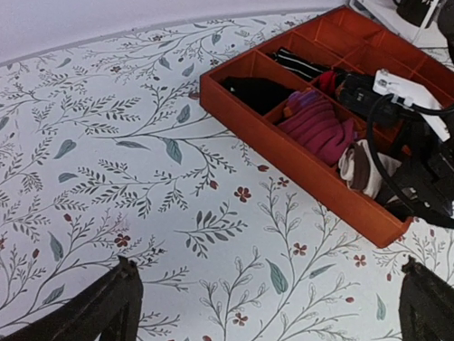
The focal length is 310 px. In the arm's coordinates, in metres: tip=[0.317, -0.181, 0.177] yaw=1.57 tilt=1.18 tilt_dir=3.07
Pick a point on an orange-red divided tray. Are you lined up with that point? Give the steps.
Orange-red divided tray: at (342, 39)
Going straight down, the gripper lands at: (233, 325)
Offset right in the picture ≈ 0.140 m
Offset up in the picture ≈ 0.393 m
Picture right, in the arm's axes = (cos(yaw), sin(yaw)) = (cos(1.57), sin(1.57)) = (0.001, 1.000)
Picture up, in the arm's axes = (-sin(yaw), cos(yaw)) = (-1.000, 0.001)
Move = offset right × picture right + offset up × picture up = 0.140 × (0.001, 1.000) + 0.393 × (-1.000, 0.001) = (-0.393, 0.140) m
New position = tip + move = (0.317, -0.181) + (-0.393, 0.140) = (-0.076, -0.041) m
Distance to move = √((-0.393)² + 0.140²) = 0.417 m
Lined up (within 0.02 m)? 0.417 ≥ 0.02, so no
